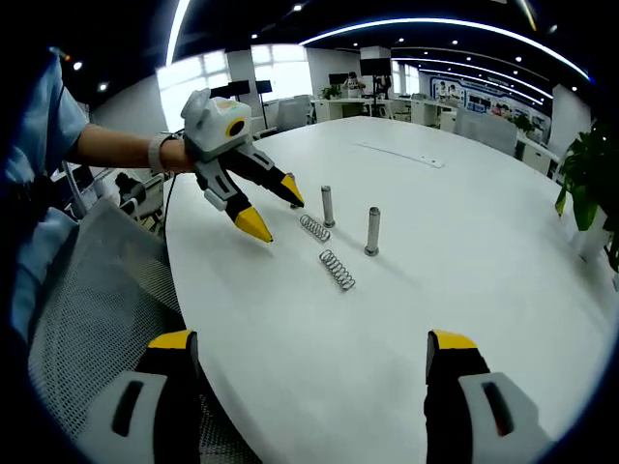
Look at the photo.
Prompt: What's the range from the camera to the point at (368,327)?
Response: 0.169 metres.

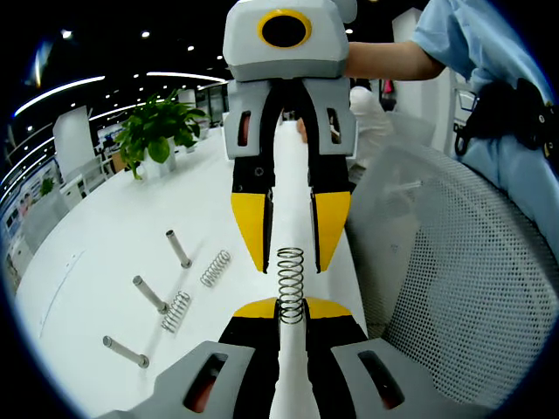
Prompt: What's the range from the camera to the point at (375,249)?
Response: 0.226 metres.

